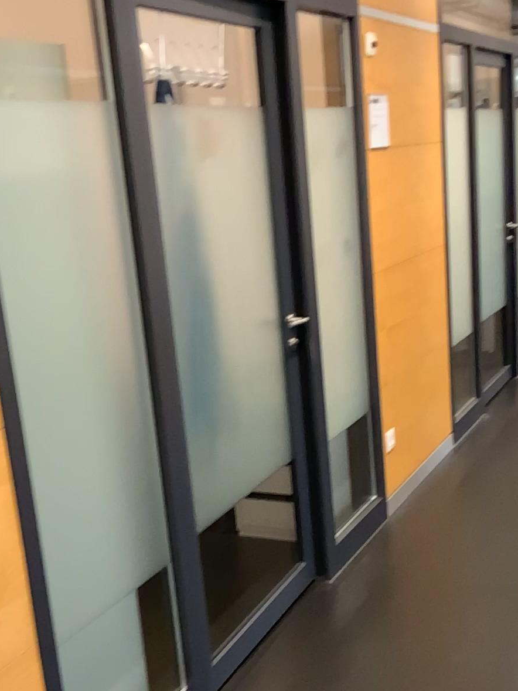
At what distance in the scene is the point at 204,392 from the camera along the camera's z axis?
2.86 metres

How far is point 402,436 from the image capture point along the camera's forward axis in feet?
14.4

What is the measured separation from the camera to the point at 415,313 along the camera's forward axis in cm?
432

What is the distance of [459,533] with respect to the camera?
3.85m

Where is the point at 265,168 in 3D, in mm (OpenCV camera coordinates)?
(24, -596, 3188)

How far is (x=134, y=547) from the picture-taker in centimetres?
253

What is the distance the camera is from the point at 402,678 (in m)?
2.80

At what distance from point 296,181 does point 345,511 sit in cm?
135

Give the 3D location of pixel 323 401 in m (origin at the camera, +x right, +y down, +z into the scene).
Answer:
(0.24, 0.21, 3.53)

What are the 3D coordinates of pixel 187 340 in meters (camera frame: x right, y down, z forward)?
(-0.21, -0.01, 2.76)

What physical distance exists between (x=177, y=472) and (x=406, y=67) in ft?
8.51

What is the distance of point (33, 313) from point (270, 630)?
1517 millimetres

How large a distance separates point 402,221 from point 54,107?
7.80ft

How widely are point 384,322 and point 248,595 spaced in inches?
58.5

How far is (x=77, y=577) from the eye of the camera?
2349 mm

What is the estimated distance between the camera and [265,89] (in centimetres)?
317

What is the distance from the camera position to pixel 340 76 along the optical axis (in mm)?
3696

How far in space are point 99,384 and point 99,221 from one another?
0.41 metres
